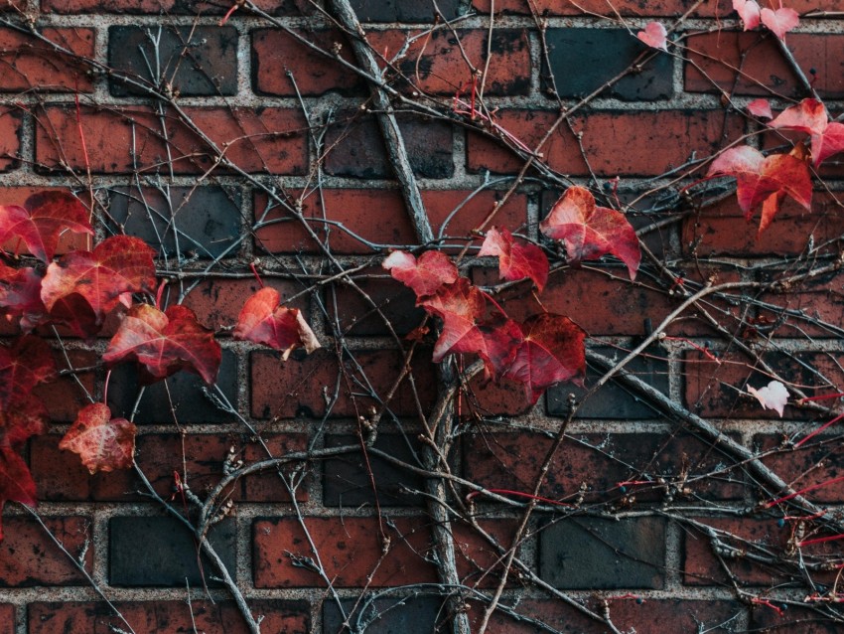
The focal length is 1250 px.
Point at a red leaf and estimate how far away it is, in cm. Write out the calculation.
Pixel: (165, 343)
Opposite edges: (115, 334), (221, 354)
Size in the image = √((221 - 115)² + (354 - 334)²) = 108 px
Real size ≈ 7.8 cm
Depth = focal length × real size / size in the image = 1250 × 7.8 / 108 = 90.3 cm
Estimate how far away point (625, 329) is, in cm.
99.7
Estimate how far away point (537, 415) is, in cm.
99.2
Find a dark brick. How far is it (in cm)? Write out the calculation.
Pixel: (180, 220)
Opposite edges: (108, 210), (239, 228)
Size in the image = √((239 - 108)² + (228 - 210)²) = 132 px
Real size ≈ 10.5 cm
Depth = focal length × real size / size in the image = 1250 × 10.5 / 132 = 99.4 cm
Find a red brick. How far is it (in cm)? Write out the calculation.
Pixel: (600, 465)
Opposite edges: (465, 459), (739, 473)
Size in the image = √((739 - 465)² + (473 - 459)²) = 274 px
Real size ≈ 21.9 cm
Depth = focal length × real size / size in the image = 1250 × 21.9 / 274 = 99.9 cm
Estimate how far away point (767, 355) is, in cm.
100.0
